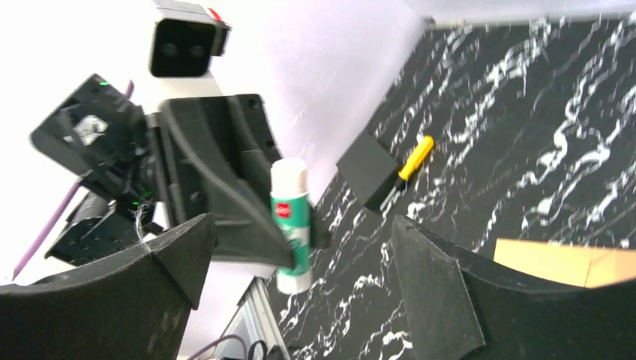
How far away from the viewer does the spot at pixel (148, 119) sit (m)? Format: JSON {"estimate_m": 0.200}
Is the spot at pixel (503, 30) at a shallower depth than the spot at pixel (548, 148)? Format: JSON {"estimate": false}
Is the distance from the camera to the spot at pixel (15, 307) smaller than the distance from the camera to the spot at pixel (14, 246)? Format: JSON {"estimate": true}
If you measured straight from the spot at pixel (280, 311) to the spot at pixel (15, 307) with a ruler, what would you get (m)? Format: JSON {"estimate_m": 0.697}
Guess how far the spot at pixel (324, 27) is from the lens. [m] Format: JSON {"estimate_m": 0.669}
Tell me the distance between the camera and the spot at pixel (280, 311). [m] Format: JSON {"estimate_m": 0.697}
